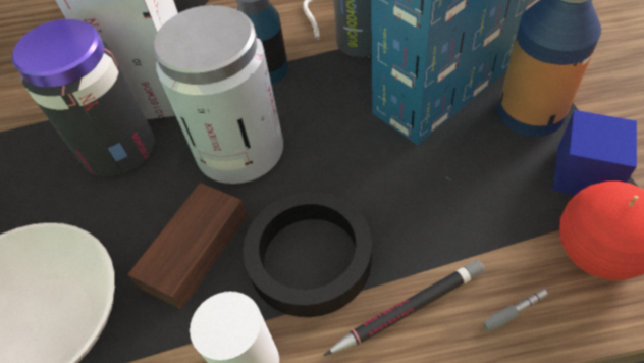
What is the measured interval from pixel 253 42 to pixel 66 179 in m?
0.238

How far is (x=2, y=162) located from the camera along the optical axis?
526 mm

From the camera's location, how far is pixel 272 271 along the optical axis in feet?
1.417

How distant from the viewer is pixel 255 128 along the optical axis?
439 mm

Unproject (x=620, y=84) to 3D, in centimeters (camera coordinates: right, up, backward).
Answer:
(29.5, 9.6, -52.2)

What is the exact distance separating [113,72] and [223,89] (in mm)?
108

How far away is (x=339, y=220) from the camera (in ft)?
1.450

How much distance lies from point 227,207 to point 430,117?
196mm

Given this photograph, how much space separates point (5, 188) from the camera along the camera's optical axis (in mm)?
507

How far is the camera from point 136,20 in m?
0.453

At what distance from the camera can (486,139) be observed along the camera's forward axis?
19.47 inches

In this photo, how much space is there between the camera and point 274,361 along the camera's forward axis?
0.373 m

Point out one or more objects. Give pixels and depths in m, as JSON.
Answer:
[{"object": "bowl", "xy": [15, 313], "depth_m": 0.425}, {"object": "jar", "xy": [85, 96], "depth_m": 0.424}, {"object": "plug", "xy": [513, 311], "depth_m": 0.386}, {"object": "bottle", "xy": [551, 54], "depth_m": 0.417}]

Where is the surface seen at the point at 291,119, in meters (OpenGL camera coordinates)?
(-0.029, 0.060, -0.529)
